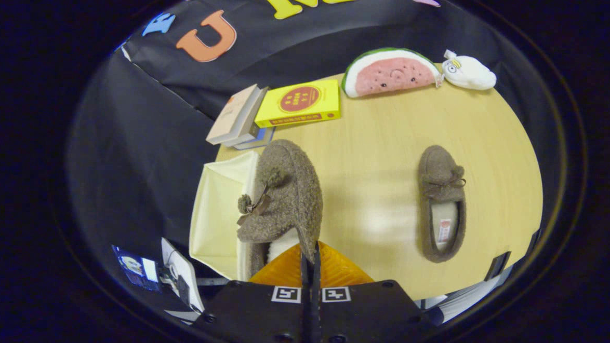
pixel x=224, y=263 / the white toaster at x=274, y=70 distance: not in frame
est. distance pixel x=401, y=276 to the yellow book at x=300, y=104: 555 millimeters
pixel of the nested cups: not in the image
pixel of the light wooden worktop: x=375, y=150
